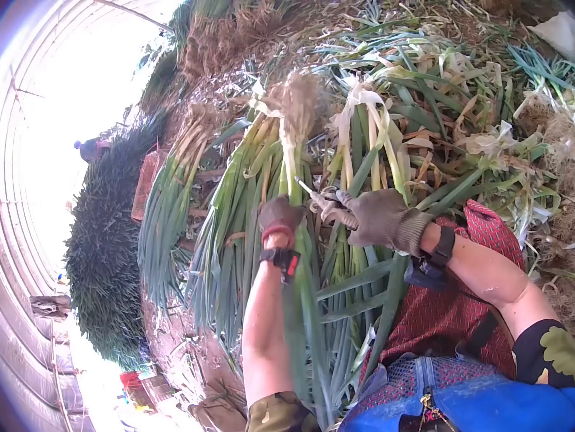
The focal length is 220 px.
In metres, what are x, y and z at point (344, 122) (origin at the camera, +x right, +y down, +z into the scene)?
(0.159, -0.269, 0.582)

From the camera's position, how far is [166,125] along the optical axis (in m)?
2.086

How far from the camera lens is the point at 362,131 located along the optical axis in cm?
59.2

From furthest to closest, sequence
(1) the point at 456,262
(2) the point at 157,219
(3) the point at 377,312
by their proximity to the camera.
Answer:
(2) the point at 157,219
(3) the point at 377,312
(1) the point at 456,262

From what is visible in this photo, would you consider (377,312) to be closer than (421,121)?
Yes

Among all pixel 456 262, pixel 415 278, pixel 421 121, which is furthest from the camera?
pixel 421 121

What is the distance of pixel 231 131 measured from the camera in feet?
2.820

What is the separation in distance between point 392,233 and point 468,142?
0.489 meters

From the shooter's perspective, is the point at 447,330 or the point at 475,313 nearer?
the point at 475,313

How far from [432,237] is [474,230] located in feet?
0.476

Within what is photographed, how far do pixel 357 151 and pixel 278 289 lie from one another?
0.431m

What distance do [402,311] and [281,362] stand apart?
0.255 metres

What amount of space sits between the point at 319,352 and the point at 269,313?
0.242 meters

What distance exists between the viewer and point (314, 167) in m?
0.641

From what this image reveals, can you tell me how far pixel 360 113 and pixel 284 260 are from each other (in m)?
0.486

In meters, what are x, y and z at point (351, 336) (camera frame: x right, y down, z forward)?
(0.151, 0.291, 0.465)

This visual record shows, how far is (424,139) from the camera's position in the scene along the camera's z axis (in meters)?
0.495

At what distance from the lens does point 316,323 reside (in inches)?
18.56

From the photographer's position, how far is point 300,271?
48.0 cm

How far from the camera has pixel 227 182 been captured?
65.6cm

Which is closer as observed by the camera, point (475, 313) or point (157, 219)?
point (475, 313)

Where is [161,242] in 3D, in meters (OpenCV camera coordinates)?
(-0.611, 0.121, 0.938)

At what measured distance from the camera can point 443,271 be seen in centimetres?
24.5
